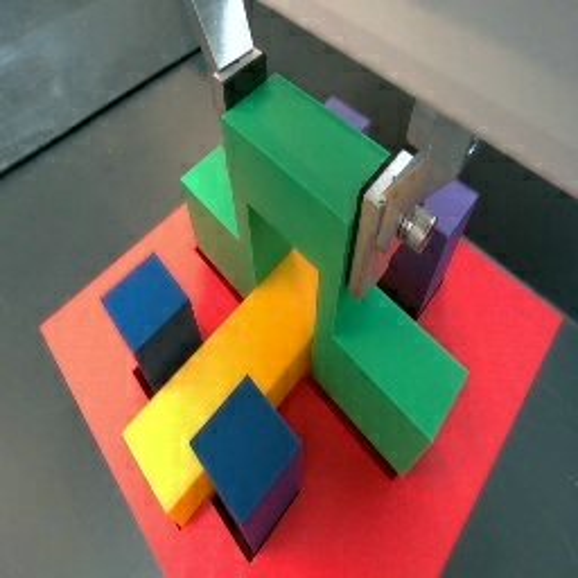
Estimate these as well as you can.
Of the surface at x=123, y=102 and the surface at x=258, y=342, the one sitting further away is the surface at x=123, y=102.
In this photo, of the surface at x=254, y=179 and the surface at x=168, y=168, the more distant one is the surface at x=168, y=168.
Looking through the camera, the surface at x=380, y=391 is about 6in away.
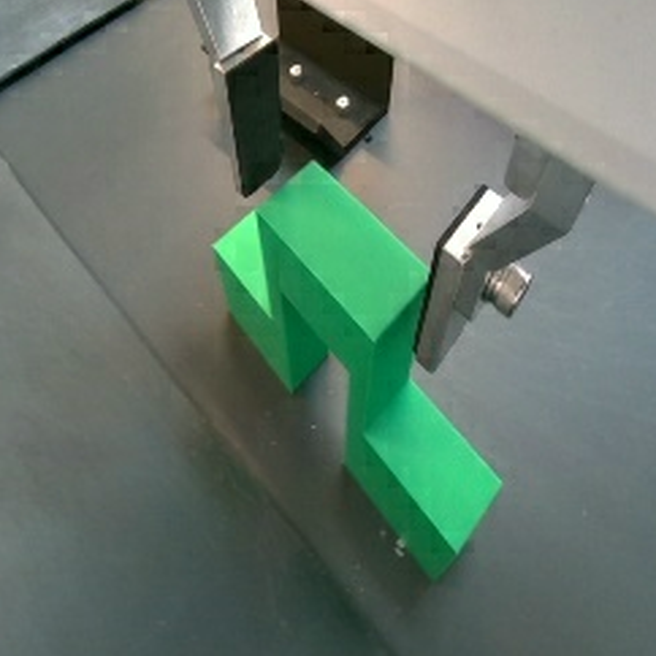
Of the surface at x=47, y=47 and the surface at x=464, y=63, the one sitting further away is the surface at x=47, y=47.
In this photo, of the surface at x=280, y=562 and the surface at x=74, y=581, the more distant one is the surface at x=280, y=562.
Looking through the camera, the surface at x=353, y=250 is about 6in away.
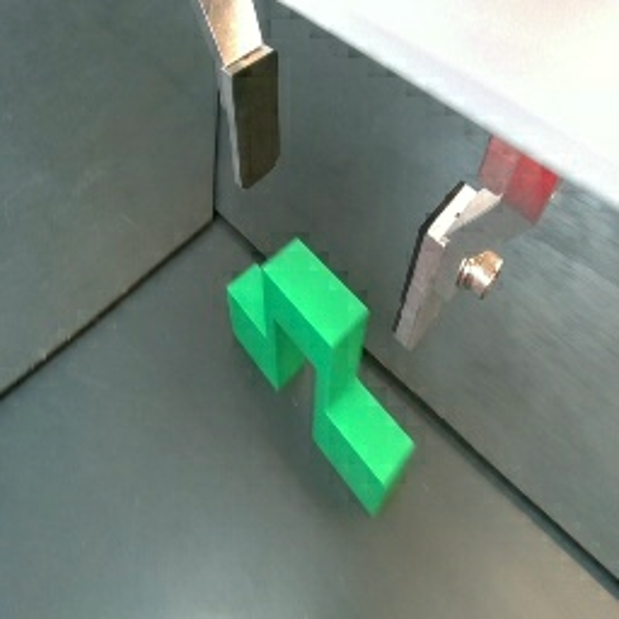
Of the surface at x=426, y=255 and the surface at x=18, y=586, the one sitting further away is the surface at x=18, y=586.
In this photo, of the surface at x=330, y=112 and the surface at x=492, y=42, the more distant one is the surface at x=330, y=112.
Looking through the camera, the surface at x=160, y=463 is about 11in away.
